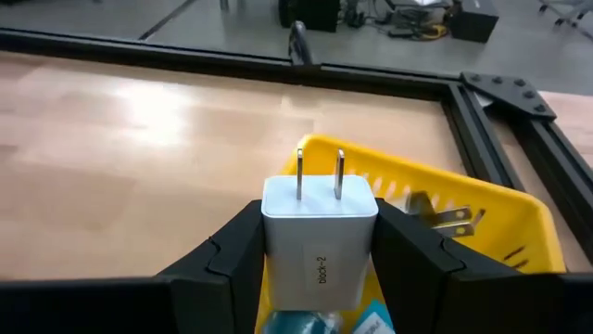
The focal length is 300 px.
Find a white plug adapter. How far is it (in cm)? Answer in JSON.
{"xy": [319, 236], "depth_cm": 9.3}
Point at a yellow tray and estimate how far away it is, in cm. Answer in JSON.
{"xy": [519, 218], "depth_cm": 13.1}
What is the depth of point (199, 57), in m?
0.289
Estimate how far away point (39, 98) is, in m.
0.258
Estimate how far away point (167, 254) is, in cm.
16.6
